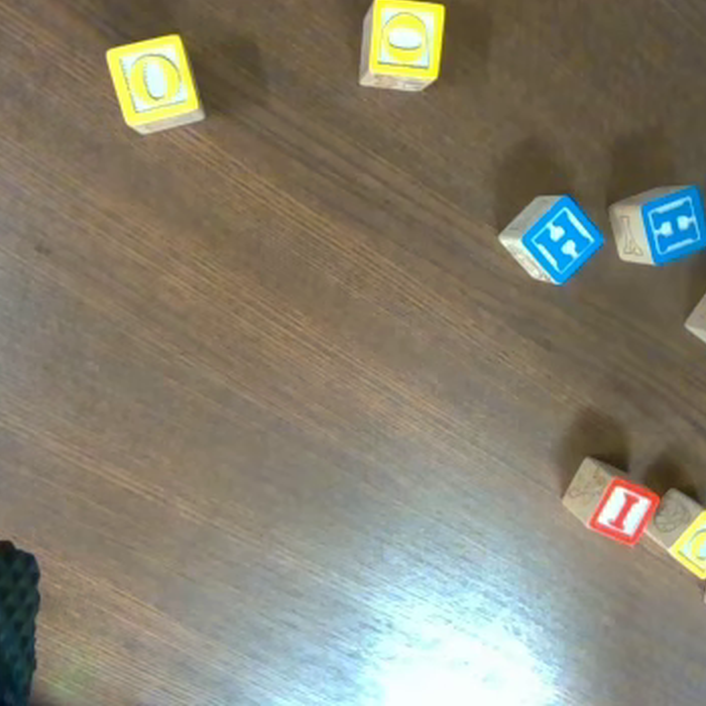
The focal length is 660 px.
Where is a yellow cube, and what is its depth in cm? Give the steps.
Position in the image: (152, 77)
Edge pixels: (117, 96), (190, 74)
Size in pixels = √((190 − 117)² + (96 − 74)²) = 76 px
Physical size ≈ 3.1 cm
Depth = focal length × physical size ÷ size in pixels = 660 × 3.1 ÷ 76 = 26.9 cm
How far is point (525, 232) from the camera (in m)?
0.297
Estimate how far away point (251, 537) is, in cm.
33.9
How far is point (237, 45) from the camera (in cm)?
29.3
